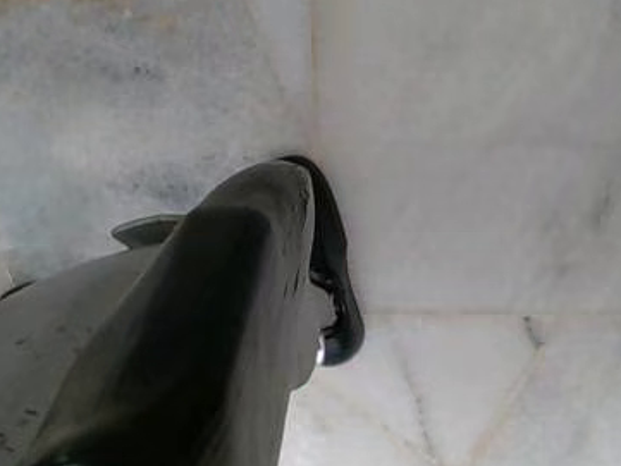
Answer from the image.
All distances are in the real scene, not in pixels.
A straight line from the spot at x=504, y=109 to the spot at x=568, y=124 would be 5.9 cm long.
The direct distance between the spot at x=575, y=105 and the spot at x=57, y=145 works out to 48.3 cm.
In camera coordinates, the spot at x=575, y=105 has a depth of 60.0 cm.
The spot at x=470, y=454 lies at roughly 66.4 cm from the camera.
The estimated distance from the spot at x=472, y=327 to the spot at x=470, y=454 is 12.2 cm.
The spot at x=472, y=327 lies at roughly 64.5 cm from the camera.
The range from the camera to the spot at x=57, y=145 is 67.9 cm.
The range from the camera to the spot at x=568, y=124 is 60.3 cm.
